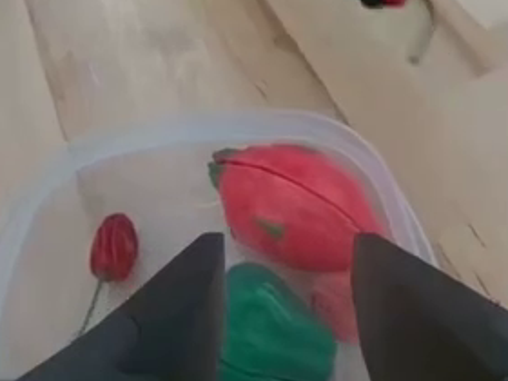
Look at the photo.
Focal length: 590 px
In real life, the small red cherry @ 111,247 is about 29 mm long.
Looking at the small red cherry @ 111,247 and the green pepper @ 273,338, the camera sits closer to the green pepper.
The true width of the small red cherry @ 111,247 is 21 mm.
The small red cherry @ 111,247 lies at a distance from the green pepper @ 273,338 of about 89 mm.
